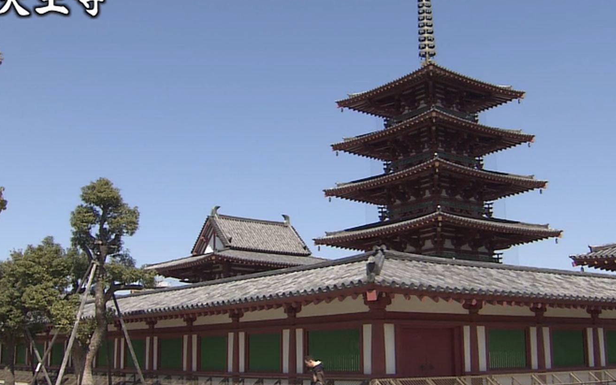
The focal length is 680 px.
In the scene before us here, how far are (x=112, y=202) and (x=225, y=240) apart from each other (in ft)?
47.0

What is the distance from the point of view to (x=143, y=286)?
1067 inches

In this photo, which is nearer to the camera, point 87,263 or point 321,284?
point 321,284

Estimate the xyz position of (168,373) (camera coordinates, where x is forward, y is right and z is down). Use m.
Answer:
(27.79, -5.69, 7.34)

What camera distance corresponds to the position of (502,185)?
113 ft

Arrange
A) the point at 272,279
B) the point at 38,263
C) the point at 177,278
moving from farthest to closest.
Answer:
1. the point at 177,278
2. the point at 38,263
3. the point at 272,279

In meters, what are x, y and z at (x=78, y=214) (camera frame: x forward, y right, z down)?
(26.32, -8.89, 0.85)

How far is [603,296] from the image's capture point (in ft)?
77.7

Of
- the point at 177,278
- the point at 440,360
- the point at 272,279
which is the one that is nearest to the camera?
the point at 440,360

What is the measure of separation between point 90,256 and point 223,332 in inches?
253

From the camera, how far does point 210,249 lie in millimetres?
41872

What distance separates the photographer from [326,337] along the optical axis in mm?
20523

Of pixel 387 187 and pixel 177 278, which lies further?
pixel 177 278

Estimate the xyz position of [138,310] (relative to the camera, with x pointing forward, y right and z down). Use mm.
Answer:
(28184, -7023, 4894)

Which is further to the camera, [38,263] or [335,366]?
[38,263]

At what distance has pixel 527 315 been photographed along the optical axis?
74.7ft

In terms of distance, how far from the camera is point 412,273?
1956 centimetres

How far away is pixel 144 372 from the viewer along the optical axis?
2966cm

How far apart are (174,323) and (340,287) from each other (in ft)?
41.5

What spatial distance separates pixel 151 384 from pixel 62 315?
4.83 metres

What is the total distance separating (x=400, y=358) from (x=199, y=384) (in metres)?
9.54

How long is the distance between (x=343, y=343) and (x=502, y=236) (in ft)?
53.4

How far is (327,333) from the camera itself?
806 inches
